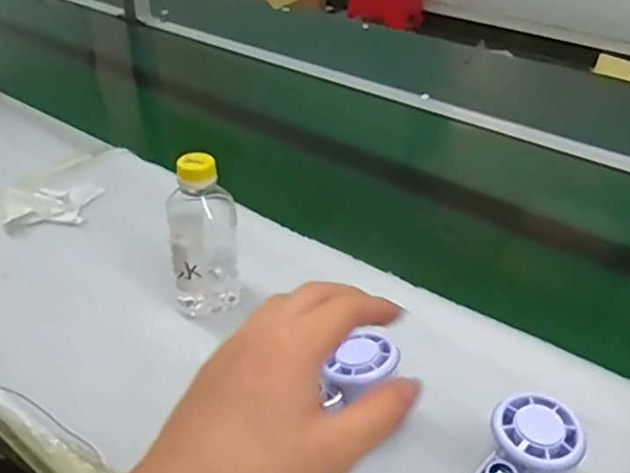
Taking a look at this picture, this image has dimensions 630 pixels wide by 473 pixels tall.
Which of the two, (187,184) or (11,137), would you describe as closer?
(187,184)

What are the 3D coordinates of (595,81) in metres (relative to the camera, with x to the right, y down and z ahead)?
(0.578, -0.320, 1.241)

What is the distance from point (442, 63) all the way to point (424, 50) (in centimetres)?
4.8

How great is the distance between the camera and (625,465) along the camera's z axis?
45.2 cm

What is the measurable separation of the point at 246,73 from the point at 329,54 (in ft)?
0.69

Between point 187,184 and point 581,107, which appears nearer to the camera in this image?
point 187,184

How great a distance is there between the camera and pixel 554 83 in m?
1.25

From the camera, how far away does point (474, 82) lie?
4.226ft

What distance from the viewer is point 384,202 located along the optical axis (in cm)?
69.7

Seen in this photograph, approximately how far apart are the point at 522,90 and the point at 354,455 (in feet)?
3.80

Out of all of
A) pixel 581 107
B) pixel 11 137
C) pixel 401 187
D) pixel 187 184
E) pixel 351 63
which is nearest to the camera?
pixel 187 184

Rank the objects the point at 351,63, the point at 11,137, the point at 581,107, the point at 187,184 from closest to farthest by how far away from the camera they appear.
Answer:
the point at 187,184 < the point at 11,137 < the point at 581,107 < the point at 351,63

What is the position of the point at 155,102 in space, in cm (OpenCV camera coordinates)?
(-34.4, -28.9, 133.0)

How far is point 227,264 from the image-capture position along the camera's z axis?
22.68 inches

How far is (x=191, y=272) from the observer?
521mm

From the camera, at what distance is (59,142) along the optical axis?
1.08 metres

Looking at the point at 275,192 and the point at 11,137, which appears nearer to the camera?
the point at 275,192

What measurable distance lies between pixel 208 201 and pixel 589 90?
3.298 ft

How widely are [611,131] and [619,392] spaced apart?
884 millimetres

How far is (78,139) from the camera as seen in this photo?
109.8 cm

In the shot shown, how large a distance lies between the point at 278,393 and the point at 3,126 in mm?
920

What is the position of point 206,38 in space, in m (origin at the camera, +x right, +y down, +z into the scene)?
(-0.239, -0.440, 1.360)

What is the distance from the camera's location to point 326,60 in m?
1.46
